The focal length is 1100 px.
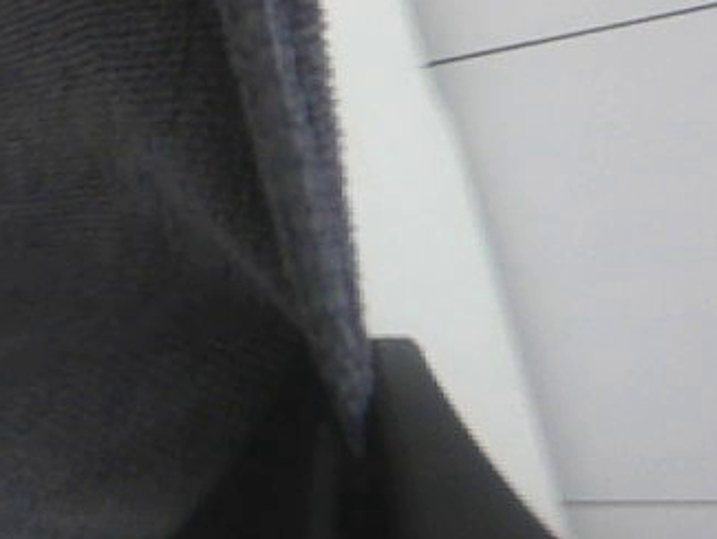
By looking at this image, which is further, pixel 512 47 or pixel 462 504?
pixel 512 47

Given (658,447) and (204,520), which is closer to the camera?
(204,520)

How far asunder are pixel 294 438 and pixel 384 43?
640mm

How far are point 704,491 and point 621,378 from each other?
0.10 m

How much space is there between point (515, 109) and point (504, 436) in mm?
242

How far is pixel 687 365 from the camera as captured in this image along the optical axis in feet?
2.58

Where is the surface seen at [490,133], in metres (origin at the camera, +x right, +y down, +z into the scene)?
(0.094, -0.096, 0.776)

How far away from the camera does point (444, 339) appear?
74.6 centimetres

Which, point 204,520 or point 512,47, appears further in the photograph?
point 512,47

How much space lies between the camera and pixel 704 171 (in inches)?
28.36

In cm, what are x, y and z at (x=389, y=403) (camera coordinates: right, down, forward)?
(0.3, 1.2, 10.3)

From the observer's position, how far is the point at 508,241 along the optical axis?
0.81 m

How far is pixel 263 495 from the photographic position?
3.44 inches

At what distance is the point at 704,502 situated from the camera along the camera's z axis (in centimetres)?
82.4

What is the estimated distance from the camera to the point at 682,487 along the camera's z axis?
0.83m

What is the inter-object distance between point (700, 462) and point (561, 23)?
13.03 inches

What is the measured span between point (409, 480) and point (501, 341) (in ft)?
2.50

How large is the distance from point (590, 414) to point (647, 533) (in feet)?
0.35

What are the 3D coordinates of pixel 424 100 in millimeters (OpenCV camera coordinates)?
(47, -118, 765)

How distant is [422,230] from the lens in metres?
0.73

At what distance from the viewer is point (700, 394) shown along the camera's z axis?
2.596 feet
